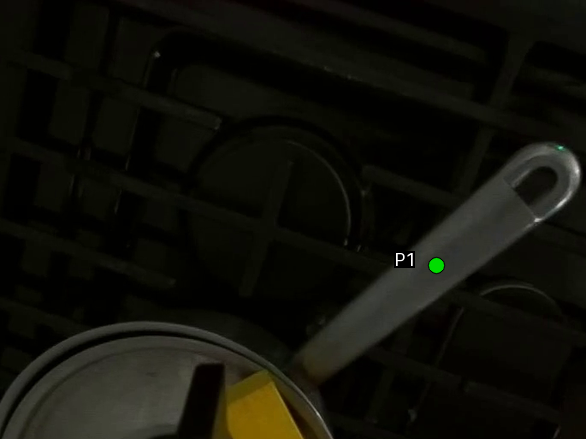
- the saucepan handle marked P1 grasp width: 25 mm
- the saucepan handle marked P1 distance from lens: 267 mm
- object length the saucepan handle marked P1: 148 mm
